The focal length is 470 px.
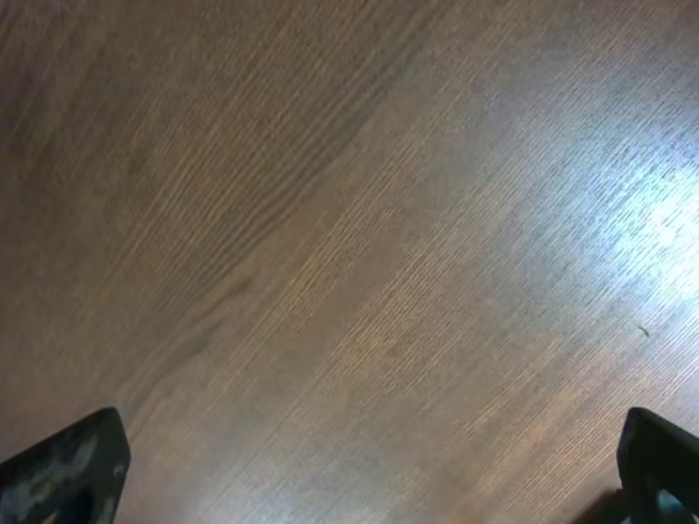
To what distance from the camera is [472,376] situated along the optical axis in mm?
316

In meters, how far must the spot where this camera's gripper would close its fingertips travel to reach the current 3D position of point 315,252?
0.200

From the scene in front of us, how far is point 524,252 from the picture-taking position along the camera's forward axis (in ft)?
0.944

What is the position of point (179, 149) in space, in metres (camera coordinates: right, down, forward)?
(-0.094, -0.063, 0.270)

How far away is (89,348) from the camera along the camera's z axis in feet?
1.017

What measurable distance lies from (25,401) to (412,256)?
0.272 meters

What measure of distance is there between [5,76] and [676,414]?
473 mm

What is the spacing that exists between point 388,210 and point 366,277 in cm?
4.4

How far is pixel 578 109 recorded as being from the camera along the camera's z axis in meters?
0.260

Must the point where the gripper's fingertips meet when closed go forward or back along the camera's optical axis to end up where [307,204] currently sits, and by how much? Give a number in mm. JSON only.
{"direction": "forward", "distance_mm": 185}

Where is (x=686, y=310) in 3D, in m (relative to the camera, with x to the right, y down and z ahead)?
(0.225, 0.033, 0.300)

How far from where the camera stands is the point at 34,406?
32.4 centimetres

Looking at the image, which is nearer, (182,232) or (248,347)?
(182,232)

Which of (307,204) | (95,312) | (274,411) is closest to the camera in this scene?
(307,204)

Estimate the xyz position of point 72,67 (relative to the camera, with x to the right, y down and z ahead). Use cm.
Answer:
(-14.6, -10.3, 25.7)

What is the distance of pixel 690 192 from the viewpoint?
0.274 m

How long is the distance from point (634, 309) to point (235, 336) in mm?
261

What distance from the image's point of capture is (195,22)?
25.0 centimetres

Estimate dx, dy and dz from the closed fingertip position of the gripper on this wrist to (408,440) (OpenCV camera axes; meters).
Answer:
(0.036, 0.092, 0.238)

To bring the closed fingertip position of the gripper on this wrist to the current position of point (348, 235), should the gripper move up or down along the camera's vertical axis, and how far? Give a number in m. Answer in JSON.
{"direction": "up", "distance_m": 0.051}

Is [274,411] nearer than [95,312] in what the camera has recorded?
No

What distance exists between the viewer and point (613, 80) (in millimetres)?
255

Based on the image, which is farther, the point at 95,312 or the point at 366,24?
the point at 95,312

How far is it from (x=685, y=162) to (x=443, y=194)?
147 millimetres

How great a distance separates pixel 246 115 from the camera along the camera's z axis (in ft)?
0.866

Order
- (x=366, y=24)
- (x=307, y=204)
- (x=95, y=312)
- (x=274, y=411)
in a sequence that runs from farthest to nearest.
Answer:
1. (x=274, y=411)
2. (x=95, y=312)
3. (x=307, y=204)
4. (x=366, y=24)

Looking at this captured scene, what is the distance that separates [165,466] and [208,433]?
43mm
